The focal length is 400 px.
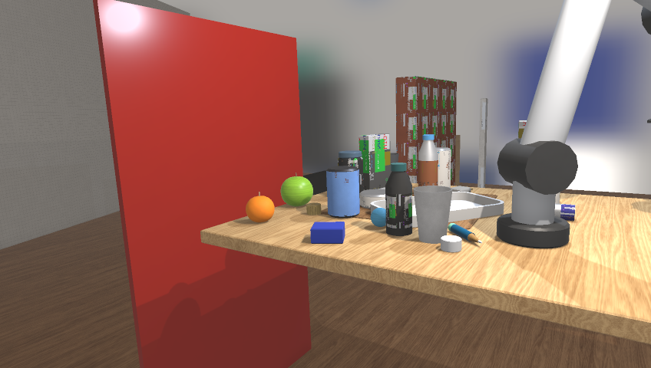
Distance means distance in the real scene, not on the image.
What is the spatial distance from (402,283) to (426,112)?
1.724 metres

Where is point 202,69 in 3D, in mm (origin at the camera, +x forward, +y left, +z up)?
(1172, 357, 333)

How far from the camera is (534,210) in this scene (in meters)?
0.683

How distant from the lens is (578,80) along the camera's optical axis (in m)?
0.647

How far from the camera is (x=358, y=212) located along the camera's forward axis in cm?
92.0

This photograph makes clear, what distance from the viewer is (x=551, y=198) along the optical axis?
2.233 feet

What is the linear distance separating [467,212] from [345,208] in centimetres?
25.9

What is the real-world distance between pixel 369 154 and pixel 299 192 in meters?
0.233

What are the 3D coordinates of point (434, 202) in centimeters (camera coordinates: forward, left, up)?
(69.6, -18.8, -3.2)

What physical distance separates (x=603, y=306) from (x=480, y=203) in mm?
513

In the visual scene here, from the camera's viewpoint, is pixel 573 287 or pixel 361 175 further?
pixel 361 175

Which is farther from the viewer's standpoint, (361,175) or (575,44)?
(361,175)

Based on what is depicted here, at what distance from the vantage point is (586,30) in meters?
0.634

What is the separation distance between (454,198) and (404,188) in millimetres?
333

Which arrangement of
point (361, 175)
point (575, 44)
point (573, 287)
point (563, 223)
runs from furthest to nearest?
point (361, 175) → point (563, 223) → point (575, 44) → point (573, 287)

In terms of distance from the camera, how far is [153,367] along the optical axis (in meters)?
1.104

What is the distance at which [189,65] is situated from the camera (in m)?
1.136

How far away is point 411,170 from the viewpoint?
6.973 feet

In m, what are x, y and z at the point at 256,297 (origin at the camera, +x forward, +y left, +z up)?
(1.422, 0.244, -0.401)

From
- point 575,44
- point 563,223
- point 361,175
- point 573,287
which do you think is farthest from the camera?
point 361,175

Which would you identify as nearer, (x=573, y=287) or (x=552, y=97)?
(x=573, y=287)

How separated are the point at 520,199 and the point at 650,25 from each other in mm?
389

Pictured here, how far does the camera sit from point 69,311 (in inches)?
84.68
